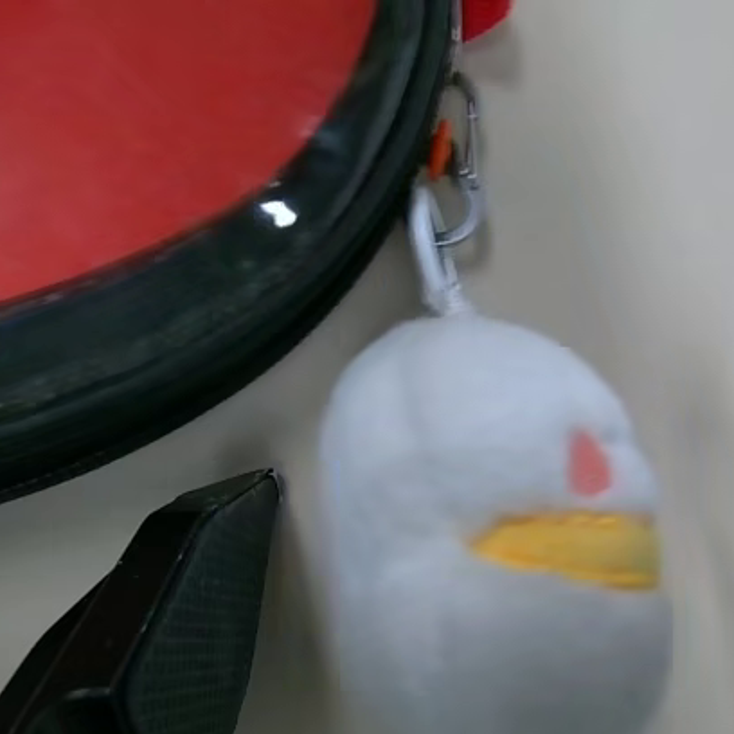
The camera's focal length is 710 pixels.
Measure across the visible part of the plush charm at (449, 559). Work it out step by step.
Real size ≈ 3.9 cm
Endpoints: (331, 572), (657, 538)
Size in pixels = √((657 - 331)² + (572 - 538)²) = 328 px
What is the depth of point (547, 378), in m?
0.086
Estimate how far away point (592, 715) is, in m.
0.077
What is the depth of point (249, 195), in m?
0.105
